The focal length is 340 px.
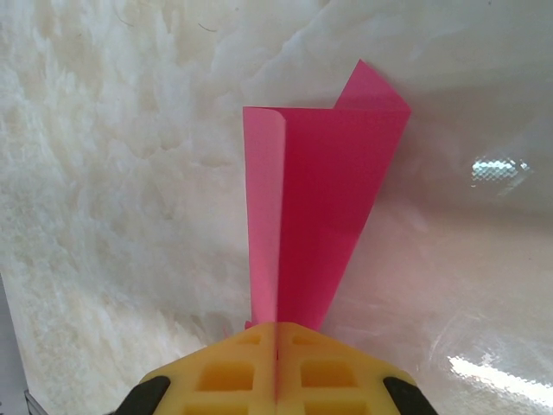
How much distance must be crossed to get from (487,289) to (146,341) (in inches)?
9.68

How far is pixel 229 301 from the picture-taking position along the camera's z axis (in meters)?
0.194

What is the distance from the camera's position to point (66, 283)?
1.148 ft

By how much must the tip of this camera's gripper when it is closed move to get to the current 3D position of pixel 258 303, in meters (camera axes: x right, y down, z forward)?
(-0.010, 0.010, 0.073)

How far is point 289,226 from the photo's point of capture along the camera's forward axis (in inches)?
5.01

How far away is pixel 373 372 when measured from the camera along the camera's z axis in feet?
0.211

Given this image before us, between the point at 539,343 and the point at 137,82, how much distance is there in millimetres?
228

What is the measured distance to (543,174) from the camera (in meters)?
0.096

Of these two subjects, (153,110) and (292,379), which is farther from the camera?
(153,110)

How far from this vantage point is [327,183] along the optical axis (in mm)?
120

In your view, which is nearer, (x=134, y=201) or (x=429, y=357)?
(x=429, y=357)

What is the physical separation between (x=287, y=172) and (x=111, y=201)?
0.187m

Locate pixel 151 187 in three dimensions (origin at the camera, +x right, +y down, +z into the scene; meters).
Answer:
(-0.081, -0.016, 0.218)

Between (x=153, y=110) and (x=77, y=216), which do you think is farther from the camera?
(x=77, y=216)

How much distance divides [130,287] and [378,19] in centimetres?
24.7

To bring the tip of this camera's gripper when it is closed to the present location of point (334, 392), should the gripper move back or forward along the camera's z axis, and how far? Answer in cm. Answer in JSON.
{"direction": "back", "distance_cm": 3.5}

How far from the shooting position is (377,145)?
4.48 inches

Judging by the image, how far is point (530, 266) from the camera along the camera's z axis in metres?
0.103

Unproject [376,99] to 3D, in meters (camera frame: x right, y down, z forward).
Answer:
(0.035, -0.040, 0.120)

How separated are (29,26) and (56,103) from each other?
67 mm

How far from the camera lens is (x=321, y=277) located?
13.7 centimetres

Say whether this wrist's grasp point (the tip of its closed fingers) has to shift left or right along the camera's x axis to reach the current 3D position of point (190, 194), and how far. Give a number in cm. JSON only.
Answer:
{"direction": "left", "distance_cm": 5.0}

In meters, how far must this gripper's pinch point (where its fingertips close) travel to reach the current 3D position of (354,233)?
0.055

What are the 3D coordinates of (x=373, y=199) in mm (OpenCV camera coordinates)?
(36, -4, 126)

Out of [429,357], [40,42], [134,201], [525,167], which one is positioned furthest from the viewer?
[40,42]

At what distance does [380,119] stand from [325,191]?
30 millimetres

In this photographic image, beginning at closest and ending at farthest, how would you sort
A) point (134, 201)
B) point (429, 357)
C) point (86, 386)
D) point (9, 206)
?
point (429, 357), point (134, 201), point (86, 386), point (9, 206)
